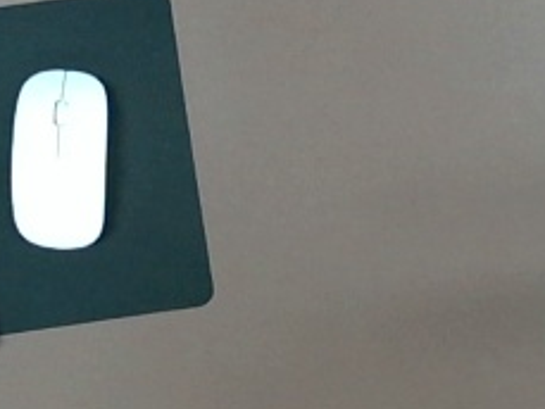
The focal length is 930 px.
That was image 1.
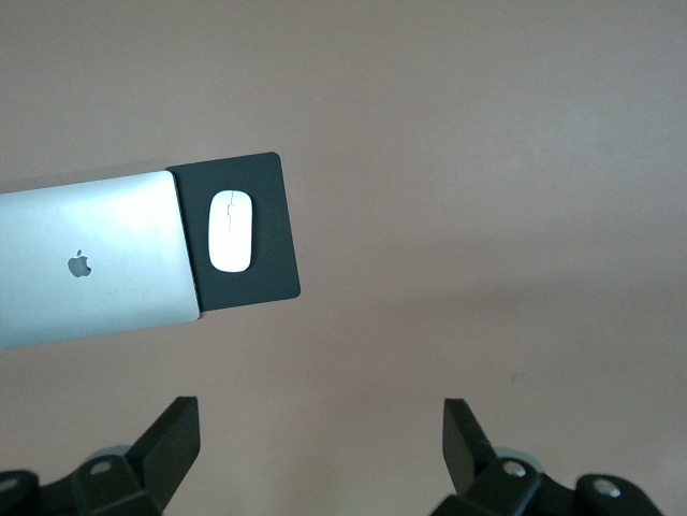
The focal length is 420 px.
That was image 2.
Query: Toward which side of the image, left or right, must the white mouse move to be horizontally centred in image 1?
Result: Right
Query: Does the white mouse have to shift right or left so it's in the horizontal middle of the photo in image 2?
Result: Right
